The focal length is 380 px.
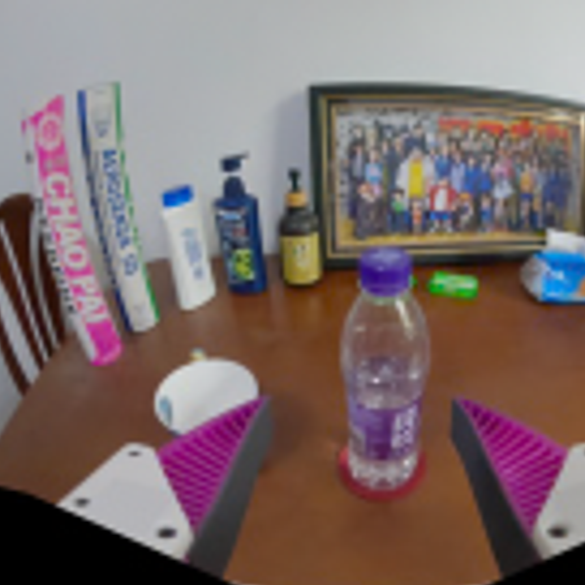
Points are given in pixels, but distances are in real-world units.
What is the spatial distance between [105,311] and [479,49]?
82.2 cm

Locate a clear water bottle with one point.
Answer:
(384, 376)

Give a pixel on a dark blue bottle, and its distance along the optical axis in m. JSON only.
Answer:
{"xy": [238, 225], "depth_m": 0.601}

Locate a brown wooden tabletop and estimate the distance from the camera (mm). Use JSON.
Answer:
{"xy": [311, 514], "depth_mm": 308}

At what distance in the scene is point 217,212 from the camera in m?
0.605

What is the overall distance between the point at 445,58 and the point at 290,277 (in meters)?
0.522

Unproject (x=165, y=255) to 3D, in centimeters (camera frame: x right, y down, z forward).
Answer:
(-30.1, -7.9, 84.5)

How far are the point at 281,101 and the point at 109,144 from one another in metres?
0.356

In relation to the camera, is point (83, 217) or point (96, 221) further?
point (83, 217)

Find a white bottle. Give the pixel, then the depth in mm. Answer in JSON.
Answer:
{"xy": [187, 247], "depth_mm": 600}

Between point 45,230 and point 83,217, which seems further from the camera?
point 83,217

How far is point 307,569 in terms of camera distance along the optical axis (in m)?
0.257

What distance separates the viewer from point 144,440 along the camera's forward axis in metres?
0.399

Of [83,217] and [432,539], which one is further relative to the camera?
[83,217]

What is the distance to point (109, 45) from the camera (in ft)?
2.005

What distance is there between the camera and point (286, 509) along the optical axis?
12.43 inches

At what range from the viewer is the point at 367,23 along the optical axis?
56.8cm

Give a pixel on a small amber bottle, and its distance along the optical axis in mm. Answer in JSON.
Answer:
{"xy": [298, 234], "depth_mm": 616}

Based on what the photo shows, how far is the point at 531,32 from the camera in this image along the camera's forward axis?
518mm

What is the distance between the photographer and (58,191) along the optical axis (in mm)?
401

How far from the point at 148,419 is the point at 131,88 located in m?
0.647

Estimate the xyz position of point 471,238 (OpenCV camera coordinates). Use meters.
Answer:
(0.347, -0.103, 0.672)
